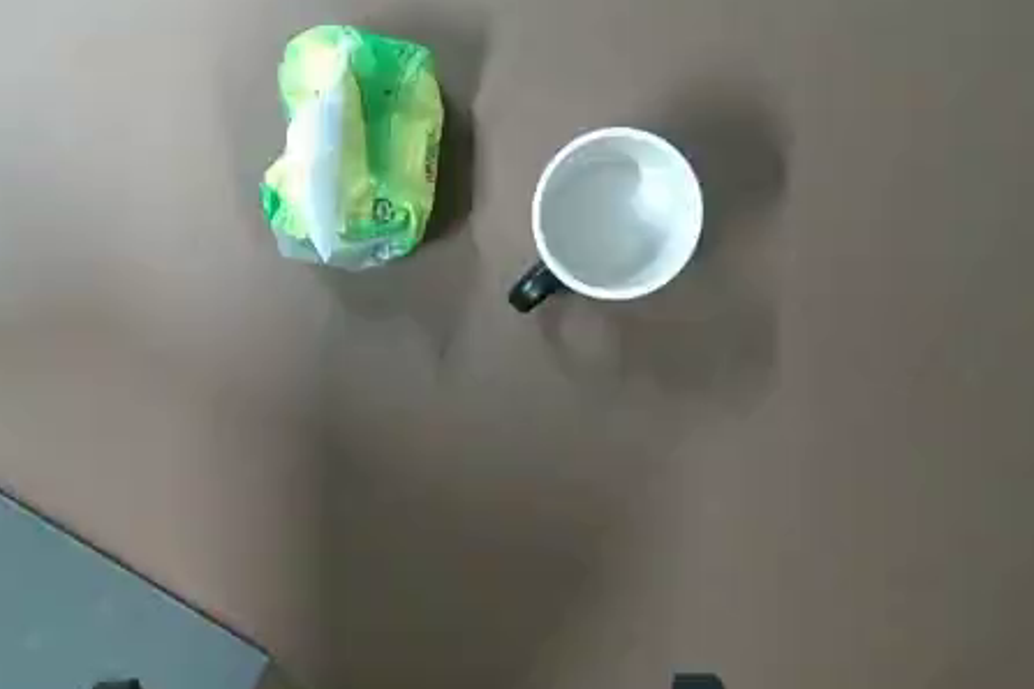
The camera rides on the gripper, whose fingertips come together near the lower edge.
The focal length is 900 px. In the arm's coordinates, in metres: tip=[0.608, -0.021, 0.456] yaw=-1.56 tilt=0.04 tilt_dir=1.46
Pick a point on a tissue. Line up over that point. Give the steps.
Tissue: pixel (350, 146)
Going straight down, the gripper lands at: (481, 379)
Gap right in the image ~ -0.072 m
Gap up in the image ~ 0.144 m
Image right, in the arm's axes = (cos(yaw), sin(yaw)) = (cos(-1.56), sin(-1.56)) = (0.011, -1.000)
Image up, in the arm's axes = (-sin(yaw), cos(yaw)) = (1.000, 0.011)
Move = gap right * image right + gap up * image up = -0.072 * (0.011, -1.000) + 0.144 * (1.000, 0.011) = (0.143, 0.074) m
New position = tip + move = (0.608, -0.021) + (0.143, 0.074) = (0.751, 0.053) m
Distance to move = sqrt(0.143**2 + 0.074**2) = 0.161 m
Lined up before moving (within 0.02 m)? 0.161 >= 0.02, so no
